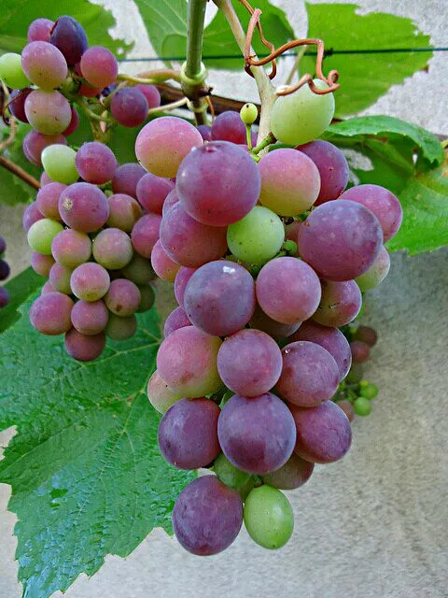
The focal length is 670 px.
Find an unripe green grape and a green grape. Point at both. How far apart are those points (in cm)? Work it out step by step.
Unripe green grape: pixel (269, 517), depth ≈ 17.8 cm
Green grape: pixel (301, 115), depth ≈ 18.0 cm
Difference across the image ≈ 10.7 cm
Depth difference = 18.0 − 17.8 = 0.2 cm
Straight-line distance = √(difference across the image² + depth difference²) = √(10.7² + 0.2²) = 10.7 cm
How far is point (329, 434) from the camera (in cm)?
17.8
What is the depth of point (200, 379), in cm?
17.9
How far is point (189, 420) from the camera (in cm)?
17.9
